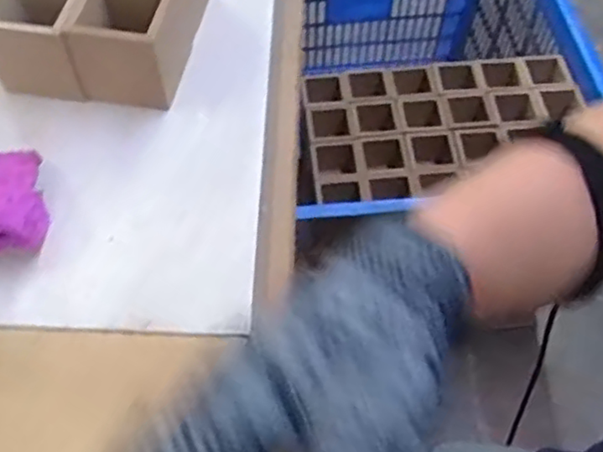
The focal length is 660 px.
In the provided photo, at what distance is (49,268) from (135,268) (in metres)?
0.052

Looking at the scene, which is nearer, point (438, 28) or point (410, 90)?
point (410, 90)

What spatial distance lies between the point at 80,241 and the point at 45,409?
0.102 m

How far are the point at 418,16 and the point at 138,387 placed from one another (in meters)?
1.157

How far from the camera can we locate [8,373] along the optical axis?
34.4 centimetres

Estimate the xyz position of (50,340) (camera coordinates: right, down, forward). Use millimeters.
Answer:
(-140, 64, 354)

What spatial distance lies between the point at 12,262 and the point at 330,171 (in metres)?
0.524

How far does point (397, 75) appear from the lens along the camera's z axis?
91.5 centimetres

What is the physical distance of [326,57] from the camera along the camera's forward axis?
1408 millimetres

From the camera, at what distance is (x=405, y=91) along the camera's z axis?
0.904 m

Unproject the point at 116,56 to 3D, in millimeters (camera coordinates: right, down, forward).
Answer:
(-117, -107, 407)

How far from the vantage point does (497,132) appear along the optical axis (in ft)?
2.850

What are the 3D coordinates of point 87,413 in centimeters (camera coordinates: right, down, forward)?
(-11.3, 9.8, 33.5)

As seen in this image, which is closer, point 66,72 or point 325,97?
point 66,72

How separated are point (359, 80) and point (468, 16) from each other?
0.522m

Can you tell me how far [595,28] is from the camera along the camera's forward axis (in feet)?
4.979

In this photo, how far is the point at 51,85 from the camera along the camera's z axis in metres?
0.436

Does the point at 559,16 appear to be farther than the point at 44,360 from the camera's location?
Yes

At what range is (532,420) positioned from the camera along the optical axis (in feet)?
3.419

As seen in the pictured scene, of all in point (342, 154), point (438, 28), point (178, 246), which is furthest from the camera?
point (438, 28)

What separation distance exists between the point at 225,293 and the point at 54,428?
0.115 meters

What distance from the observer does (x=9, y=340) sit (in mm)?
353

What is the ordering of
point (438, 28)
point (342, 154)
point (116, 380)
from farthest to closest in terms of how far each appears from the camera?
point (438, 28) > point (342, 154) > point (116, 380)
